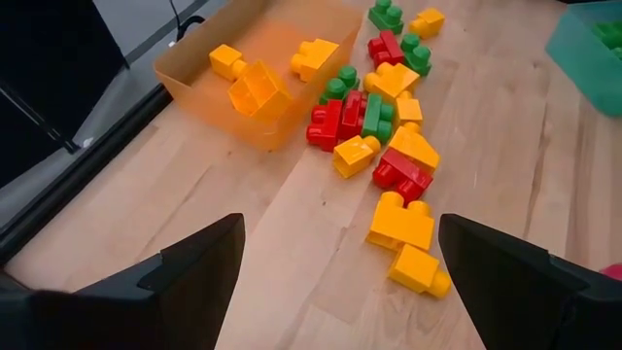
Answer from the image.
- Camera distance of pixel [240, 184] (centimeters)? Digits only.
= 37.6
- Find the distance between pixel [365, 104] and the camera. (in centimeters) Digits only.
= 41.4
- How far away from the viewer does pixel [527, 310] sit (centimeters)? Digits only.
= 6.9
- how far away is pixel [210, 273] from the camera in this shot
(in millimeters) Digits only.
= 79
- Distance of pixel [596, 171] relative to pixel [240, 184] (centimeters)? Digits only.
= 45.4
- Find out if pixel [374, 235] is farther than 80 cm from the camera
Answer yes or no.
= No.
